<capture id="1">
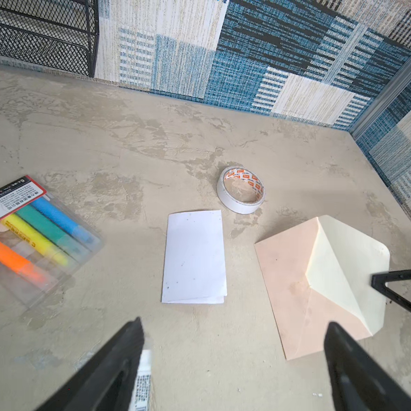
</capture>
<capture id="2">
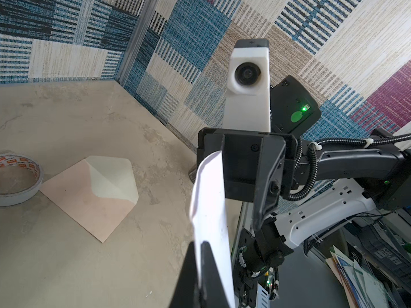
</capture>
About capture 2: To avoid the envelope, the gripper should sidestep right.
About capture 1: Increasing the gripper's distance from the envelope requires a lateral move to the left.
